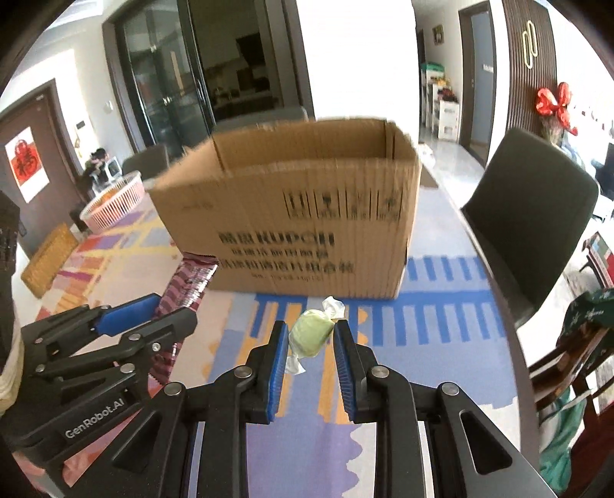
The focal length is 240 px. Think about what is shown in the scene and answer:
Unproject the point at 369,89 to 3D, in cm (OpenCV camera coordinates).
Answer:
(32.1, -95.7, 100.4)

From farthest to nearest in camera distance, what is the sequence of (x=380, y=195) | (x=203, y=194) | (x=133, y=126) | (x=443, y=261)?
(x=133, y=126) → (x=443, y=261) → (x=203, y=194) → (x=380, y=195)

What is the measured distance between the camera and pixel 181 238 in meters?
0.22

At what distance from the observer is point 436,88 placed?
2.40 m

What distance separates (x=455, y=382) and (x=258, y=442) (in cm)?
18.4

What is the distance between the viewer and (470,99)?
2.04m

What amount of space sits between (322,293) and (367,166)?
5.85 inches

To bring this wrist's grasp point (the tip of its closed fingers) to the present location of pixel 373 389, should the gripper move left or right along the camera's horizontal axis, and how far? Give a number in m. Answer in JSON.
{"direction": "right", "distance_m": 0.020}

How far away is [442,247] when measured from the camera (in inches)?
11.17

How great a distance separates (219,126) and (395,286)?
2.729 feet

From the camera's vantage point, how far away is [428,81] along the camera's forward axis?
255.4 centimetres

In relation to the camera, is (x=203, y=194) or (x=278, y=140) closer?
(x=203, y=194)

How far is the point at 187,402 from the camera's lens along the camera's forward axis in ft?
0.20

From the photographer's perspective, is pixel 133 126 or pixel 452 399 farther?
pixel 133 126

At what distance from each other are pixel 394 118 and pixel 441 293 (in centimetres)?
127.1

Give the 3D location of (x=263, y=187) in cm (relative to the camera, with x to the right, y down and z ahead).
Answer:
(-3.4, -5.5, 16.1)

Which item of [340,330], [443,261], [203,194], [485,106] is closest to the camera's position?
[340,330]

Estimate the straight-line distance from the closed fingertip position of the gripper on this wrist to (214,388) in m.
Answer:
0.07

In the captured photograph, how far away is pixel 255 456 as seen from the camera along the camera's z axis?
147mm

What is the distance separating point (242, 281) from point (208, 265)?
4.24 inches

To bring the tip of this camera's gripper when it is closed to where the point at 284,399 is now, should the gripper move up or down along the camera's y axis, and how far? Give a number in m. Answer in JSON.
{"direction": "down", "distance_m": 0.084}

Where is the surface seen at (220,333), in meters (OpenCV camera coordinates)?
(-0.100, 0.077, 0.241)

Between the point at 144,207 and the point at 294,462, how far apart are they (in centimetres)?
68.3

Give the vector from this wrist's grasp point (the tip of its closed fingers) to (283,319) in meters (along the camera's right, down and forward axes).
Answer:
(-0.029, 0.022, 0.116)

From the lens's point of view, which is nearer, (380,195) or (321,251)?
(380,195)

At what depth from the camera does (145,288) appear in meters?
0.31

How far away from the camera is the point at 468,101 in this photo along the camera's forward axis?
2076mm
